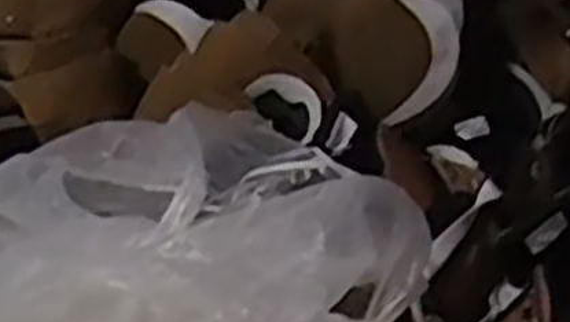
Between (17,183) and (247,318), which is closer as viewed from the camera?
(247,318)

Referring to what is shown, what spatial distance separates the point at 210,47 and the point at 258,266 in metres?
0.486

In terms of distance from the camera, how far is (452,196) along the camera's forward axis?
1052 millimetres

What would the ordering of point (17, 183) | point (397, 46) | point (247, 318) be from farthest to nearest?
point (397, 46), point (17, 183), point (247, 318)

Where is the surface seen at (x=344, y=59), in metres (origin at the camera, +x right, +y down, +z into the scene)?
(0.076, -0.130, 1.393)

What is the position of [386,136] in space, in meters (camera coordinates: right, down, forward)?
(0.095, -0.022, 1.013)

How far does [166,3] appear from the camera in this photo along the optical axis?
1356 millimetres

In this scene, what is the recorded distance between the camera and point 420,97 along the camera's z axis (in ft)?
4.604

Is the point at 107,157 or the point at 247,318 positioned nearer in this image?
the point at 247,318

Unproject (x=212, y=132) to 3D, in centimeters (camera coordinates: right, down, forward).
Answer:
(-6.4, -2.5, 95.3)

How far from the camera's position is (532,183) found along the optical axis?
132.4 centimetres

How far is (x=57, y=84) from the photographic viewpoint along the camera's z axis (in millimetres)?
1191

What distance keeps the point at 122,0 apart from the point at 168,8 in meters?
0.082

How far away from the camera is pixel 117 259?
0.730m

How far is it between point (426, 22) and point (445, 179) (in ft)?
1.204

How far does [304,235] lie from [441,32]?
71.2 centimetres

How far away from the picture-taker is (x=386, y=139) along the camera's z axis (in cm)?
101.2

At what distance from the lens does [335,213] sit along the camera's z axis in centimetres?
74.5

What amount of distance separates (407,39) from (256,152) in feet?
1.644

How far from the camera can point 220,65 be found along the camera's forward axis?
1179mm

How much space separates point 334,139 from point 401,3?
1.134ft

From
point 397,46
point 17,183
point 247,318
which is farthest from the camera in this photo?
point 397,46
